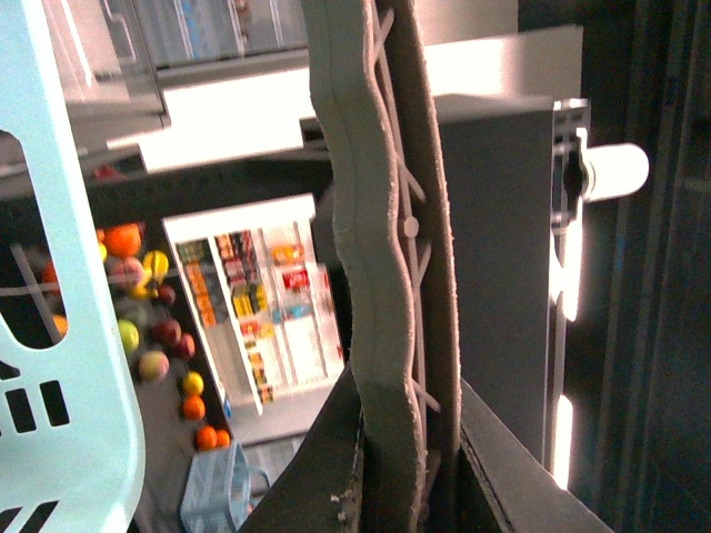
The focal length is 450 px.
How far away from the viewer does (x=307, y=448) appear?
68mm

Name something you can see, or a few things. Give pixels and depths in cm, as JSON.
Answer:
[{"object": "grey basket handle", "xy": [191, 498], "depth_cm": 130.8}]

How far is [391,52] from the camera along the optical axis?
0.07 m

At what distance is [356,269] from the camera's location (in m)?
0.07

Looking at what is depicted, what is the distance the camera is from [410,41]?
0.219 ft

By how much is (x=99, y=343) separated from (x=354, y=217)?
201 mm

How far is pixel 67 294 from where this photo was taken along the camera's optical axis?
0.21 metres

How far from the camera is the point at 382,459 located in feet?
0.22

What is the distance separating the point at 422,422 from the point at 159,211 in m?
0.63

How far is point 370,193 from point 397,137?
10 millimetres

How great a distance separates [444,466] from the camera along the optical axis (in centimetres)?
7.2

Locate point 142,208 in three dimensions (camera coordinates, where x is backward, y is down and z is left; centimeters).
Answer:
(-61.2, -8.8, 29.5)

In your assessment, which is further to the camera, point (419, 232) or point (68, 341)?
point (68, 341)

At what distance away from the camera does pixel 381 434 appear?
0.217 ft

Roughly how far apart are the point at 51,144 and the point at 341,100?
0.19 meters

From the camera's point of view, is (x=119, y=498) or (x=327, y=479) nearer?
(x=327, y=479)

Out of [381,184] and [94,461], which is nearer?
[381,184]

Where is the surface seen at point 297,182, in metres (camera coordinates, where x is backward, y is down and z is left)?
(-0.587, -0.117, 0.076)
